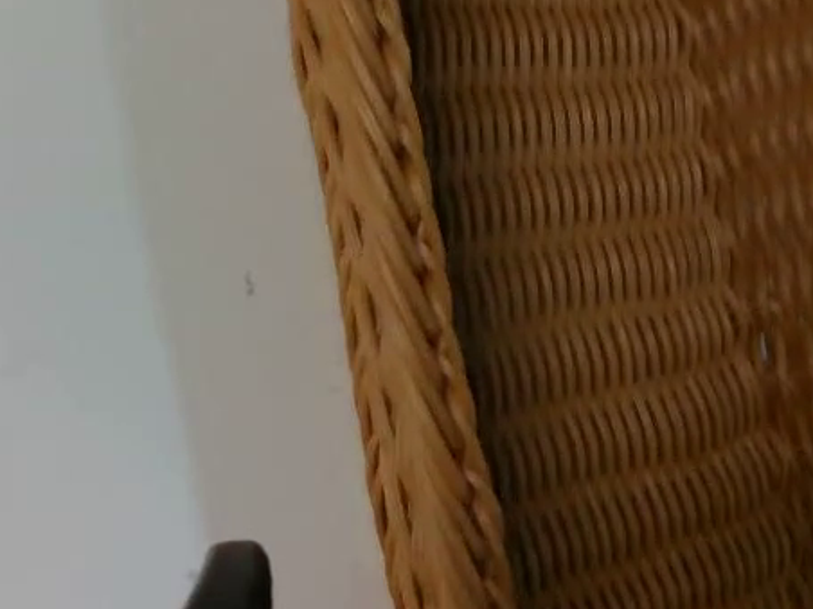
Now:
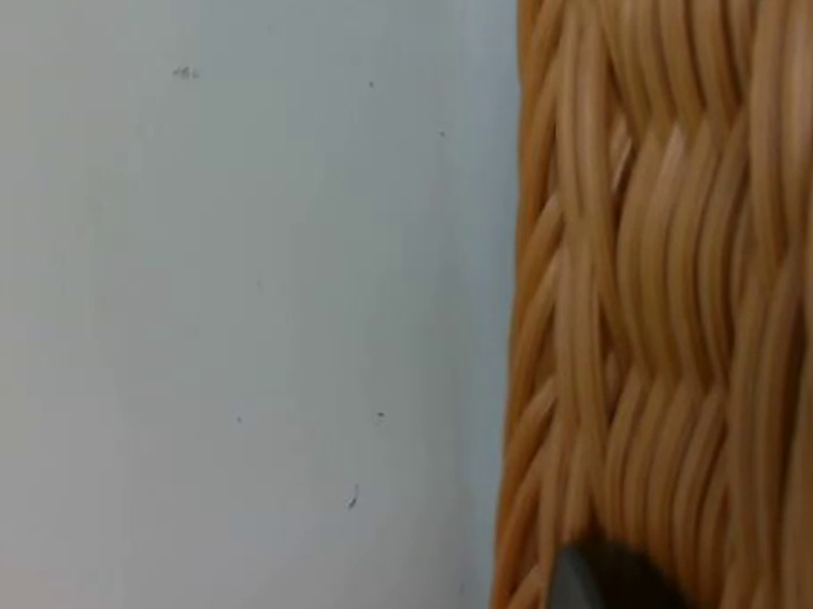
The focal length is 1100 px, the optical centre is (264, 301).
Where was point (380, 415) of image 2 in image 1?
out of view
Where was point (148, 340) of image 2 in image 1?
out of view
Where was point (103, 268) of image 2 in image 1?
out of view
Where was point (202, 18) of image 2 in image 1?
[224, 509]
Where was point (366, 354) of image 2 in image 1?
out of view
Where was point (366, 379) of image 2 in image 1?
out of view
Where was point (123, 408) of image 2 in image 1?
out of view
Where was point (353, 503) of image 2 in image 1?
out of view
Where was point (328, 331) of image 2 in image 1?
out of view
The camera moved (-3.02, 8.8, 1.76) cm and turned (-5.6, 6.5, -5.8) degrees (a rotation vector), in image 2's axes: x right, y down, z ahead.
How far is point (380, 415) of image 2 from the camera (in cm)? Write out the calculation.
In image 1: out of view, so can't triangulate
Depth ≈ 28.7 cm
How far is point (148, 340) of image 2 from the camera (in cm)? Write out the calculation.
In image 1: out of view, so can't triangulate
Depth ≈ 24.9 cm
